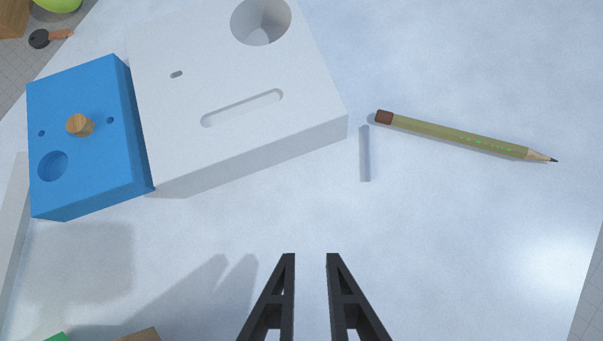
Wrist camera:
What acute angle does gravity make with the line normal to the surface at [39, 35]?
Roughly 0 deg.

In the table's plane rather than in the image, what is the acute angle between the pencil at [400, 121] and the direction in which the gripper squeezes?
Roughly 19 deg.

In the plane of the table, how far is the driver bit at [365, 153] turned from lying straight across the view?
Roughly 88 deg.

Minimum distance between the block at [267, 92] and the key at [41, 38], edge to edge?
Roughly 8 cm.

